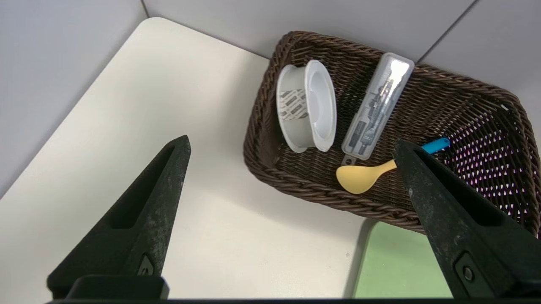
viewer distance to the grey case at <377, 105> - 32 cm.
depth of the white cup at <306, 111> - 29 cm.
distance from camera to the yellow-headed utensil at <359, 178> - 36 cm.
point <280, 83> z-depth - 30 cm.
depth to point <463, 17> - 27 cm.
measured distance the grey case at <377, 105> to the yellow-headed utensil at <359, 178> - 10 cm.
depth at point <265, 262> - 33 cm.
viewer distance to point <444, 55> - 31 cm.
